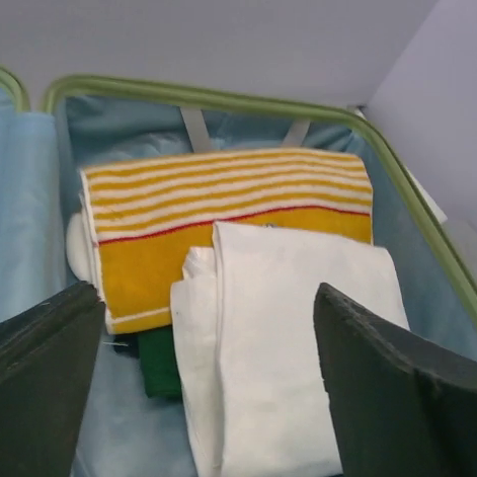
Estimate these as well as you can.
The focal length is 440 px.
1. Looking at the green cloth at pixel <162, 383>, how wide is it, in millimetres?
That'd be about 31 mm.
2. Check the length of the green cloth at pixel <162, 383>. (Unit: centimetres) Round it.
Around 6 cm long.
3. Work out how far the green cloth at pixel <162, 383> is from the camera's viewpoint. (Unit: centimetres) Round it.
The green cloth at pixel <162, 383> sits about 37 cm away.
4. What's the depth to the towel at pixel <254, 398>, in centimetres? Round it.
Looks like 34 cm.
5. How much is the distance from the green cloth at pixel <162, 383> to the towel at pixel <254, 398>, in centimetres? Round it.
Straight line: 8 cm.
